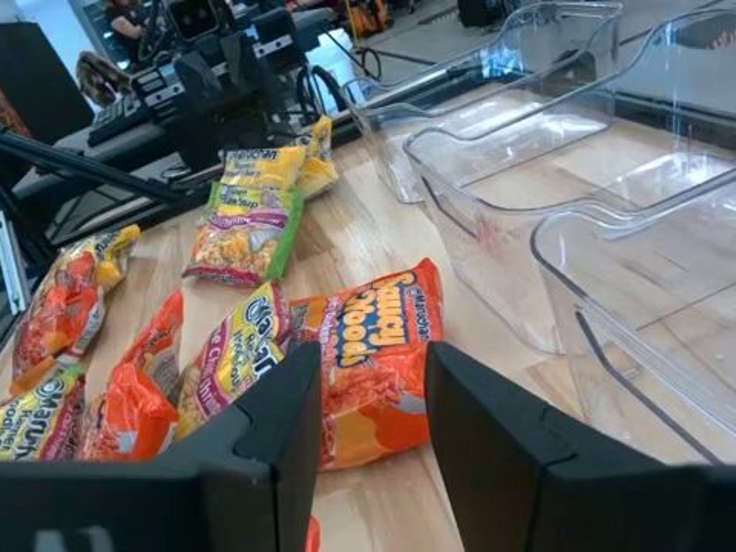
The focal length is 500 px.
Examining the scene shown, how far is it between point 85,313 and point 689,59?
1.949 feet

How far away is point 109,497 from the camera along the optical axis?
0.109ft

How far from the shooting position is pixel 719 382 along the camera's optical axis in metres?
0.253

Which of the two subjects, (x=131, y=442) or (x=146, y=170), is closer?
(x=131, y=442)

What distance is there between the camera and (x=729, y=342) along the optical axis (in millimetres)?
269

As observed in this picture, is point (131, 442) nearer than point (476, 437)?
No

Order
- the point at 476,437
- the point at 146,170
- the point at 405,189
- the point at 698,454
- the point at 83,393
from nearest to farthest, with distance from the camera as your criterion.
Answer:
the point at 476,437
the point at 698,454
the point at 83,393
the point at 405,189
the point at 146,170

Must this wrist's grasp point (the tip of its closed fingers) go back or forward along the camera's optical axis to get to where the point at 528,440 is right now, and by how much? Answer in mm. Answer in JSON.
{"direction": "back", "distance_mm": 43}

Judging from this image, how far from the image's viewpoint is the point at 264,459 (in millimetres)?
60

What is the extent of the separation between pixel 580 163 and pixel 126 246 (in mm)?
543

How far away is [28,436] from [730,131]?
57.3cm

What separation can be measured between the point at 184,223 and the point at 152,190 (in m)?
0.097

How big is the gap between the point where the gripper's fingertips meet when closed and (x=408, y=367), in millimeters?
160

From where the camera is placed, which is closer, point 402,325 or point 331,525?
point 331,525

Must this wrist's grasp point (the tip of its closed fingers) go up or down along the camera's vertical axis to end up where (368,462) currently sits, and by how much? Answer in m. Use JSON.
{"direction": "down", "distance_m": 0.084}

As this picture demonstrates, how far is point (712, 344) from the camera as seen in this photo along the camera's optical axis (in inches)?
10.67

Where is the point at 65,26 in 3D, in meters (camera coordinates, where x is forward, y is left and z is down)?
(3.841, 2.491, -2.050)

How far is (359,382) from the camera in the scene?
0.268 metres

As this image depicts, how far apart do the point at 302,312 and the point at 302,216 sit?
228mm

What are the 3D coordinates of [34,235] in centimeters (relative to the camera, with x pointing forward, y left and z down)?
(69.1, 49.5, -6.0)

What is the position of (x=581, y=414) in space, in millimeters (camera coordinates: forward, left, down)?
(262, -109, 71)

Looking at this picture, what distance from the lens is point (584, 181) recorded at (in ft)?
1.441

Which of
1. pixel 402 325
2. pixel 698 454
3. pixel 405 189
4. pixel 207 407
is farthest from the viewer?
pixel 405 189

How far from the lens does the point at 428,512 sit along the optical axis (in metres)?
0.239

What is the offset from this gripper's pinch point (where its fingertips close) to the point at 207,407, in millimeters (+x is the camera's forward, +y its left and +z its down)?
(158, 91, 54)

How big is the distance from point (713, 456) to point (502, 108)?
0.491 m

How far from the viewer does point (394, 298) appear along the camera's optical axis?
327 millimetres
